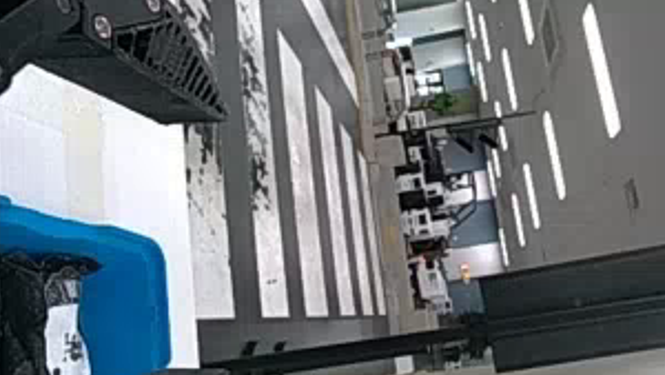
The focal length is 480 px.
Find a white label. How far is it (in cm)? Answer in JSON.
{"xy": [67, 360], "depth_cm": 37.1}
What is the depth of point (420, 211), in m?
8.538
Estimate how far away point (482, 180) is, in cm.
913.0
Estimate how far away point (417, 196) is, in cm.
845.9
